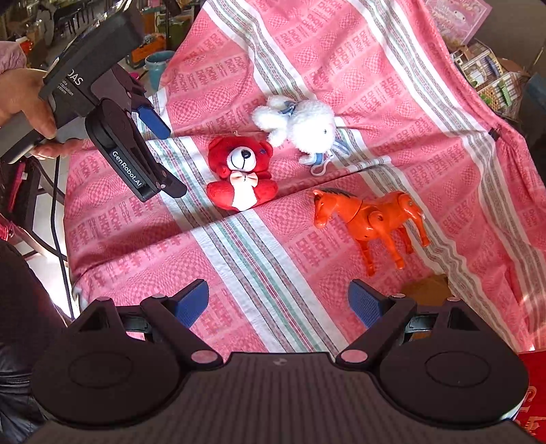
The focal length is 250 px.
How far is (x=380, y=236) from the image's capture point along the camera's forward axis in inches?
11.04

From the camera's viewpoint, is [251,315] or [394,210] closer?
[251,315]

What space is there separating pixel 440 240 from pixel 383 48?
347mm

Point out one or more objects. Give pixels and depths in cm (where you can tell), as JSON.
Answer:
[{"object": "bear", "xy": [242, 174], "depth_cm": 30.6}, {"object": "red box", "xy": [532, 399]}, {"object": "brown toy", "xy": [426, 290], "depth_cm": 28.5}]

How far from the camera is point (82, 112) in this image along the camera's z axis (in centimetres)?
12.7

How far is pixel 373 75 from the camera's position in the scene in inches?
15.55

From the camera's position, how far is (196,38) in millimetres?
388

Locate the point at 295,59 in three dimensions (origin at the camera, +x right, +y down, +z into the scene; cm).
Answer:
(2.6, -29.8, 40.5)

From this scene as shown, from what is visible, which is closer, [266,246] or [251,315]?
[251,315]

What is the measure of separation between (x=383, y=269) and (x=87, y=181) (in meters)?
0.449

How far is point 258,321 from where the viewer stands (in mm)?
264

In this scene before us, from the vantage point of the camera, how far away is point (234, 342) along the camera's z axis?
0.250 metres

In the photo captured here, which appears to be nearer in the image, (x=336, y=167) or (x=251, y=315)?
(x=251, y=315)

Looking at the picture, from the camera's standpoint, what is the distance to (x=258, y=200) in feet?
1.036

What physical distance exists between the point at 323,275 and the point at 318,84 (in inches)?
13.06

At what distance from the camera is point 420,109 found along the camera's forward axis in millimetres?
416

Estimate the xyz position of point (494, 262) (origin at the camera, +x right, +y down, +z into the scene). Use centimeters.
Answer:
(41.5, 8.0, 36.3)

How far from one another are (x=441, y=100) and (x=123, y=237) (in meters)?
0.597
